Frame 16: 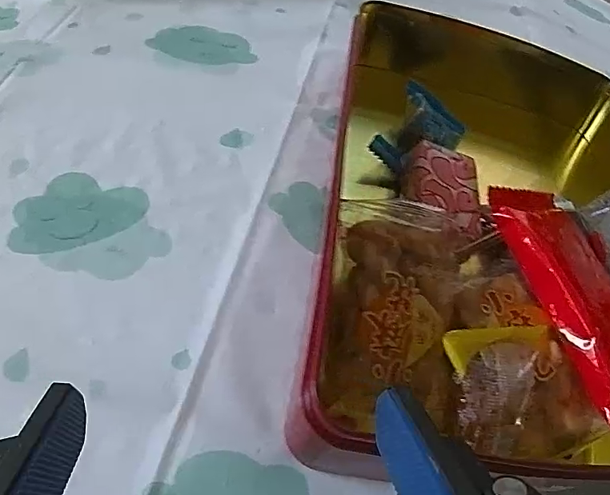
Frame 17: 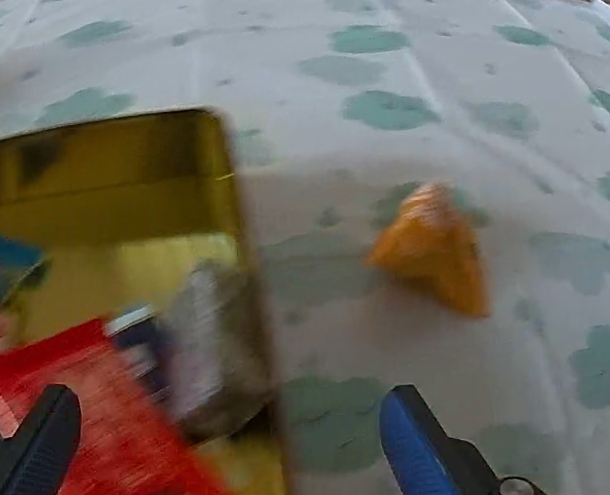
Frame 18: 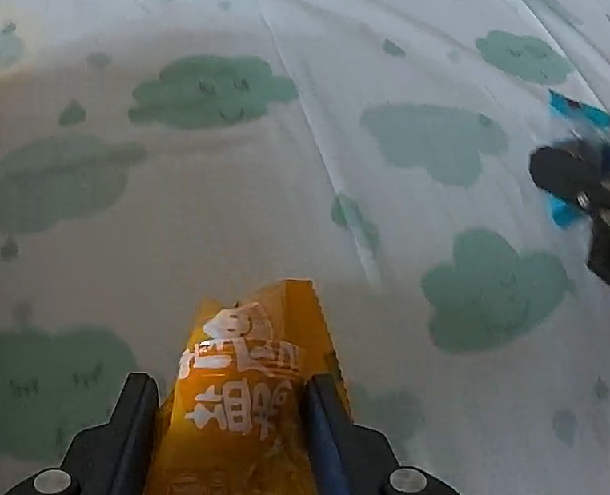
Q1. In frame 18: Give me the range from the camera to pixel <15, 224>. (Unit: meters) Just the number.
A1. 0.152

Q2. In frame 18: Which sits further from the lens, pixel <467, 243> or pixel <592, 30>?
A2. pixel <592, 30>

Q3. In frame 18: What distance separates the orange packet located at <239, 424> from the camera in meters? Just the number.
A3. 0.091

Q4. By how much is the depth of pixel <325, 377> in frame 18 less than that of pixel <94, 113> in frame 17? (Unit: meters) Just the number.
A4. 0.202

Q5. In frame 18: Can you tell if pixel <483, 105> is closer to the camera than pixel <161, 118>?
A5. No

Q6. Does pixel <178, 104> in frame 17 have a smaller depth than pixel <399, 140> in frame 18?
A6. No

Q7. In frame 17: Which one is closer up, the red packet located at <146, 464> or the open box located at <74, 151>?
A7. red packet

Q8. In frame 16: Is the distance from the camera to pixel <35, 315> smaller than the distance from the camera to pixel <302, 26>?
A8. Yes

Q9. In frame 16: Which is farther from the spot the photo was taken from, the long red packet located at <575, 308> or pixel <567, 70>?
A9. pixel <567, 70>

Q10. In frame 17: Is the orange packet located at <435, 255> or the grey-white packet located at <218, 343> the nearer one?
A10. grey-white packet

